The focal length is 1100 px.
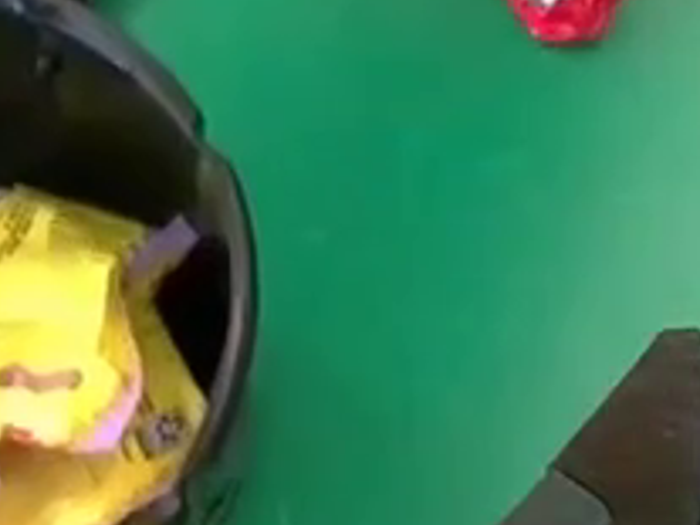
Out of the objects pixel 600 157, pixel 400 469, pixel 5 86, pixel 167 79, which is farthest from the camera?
pixel 600 157

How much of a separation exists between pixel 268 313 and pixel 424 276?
5.4 cm

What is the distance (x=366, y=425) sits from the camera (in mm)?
375

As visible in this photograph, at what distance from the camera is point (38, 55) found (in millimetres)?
303

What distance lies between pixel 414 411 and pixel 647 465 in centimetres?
30.6

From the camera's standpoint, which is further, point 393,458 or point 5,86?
point 393,458

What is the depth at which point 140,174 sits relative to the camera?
12.92 inches

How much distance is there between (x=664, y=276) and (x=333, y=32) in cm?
15.8

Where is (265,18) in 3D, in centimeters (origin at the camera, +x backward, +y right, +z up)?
(-43.6, -3.1, 9.4)

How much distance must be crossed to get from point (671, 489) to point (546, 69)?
14.55 inches

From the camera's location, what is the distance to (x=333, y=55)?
0.43 metres

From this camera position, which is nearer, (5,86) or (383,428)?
(5,86)

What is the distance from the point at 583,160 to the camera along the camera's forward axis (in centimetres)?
40.8

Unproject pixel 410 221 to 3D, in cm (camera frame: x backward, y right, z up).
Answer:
(-40.2, 2.3, 1.5)

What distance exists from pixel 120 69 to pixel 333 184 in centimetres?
13.9

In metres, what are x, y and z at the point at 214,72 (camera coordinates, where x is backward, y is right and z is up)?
(-0.428, -0.048, 0.071)

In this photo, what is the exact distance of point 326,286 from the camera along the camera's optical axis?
0.40m

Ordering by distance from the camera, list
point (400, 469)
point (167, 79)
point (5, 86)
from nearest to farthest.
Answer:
point (167, 79) < point (5, 86) < point (400, 469)

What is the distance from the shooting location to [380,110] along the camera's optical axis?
0.42 meters

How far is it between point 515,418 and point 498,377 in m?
0.01

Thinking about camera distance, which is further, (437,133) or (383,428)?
(437,133)

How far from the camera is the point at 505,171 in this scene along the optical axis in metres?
0.41

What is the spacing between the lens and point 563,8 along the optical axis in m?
0.42
